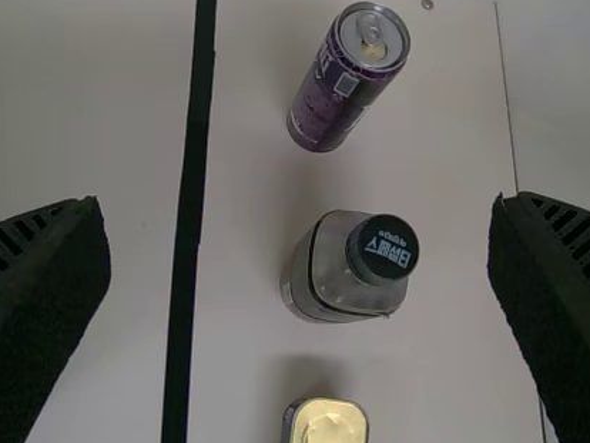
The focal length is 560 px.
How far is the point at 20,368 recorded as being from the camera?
86 mm

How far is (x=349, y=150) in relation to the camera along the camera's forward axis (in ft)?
1.68

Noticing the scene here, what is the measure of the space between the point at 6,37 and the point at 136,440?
1.103 feet

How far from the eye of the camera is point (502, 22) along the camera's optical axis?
1.916 feet

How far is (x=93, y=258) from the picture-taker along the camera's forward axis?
0.11 meters

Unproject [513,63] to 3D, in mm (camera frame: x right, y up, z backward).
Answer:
(230, 166, -561)

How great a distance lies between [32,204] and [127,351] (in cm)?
13.4

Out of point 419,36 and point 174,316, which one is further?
point 419,36

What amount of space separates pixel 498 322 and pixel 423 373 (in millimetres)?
87

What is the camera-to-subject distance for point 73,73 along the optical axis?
47.4 centimetres

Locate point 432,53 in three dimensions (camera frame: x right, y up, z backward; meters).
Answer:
(0.143, 0.174, -0.560)

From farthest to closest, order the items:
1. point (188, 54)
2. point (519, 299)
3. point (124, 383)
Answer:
point (188, 54) > point (124, 383) > point (519, 299)

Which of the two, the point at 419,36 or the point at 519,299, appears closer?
the point at 519,299

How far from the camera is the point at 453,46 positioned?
569 millimetres

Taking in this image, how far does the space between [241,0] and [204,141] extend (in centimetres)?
15.1

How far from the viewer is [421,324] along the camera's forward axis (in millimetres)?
487

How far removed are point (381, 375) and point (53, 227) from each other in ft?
1.32

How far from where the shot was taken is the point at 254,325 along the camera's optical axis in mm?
456

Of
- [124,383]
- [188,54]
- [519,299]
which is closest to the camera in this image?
[519,299]

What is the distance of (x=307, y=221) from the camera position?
0.49m

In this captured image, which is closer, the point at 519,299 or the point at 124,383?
the point at 519,299

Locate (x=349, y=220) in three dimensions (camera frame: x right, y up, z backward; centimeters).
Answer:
(3.5, 0.1, -35.5)

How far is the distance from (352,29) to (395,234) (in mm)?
146
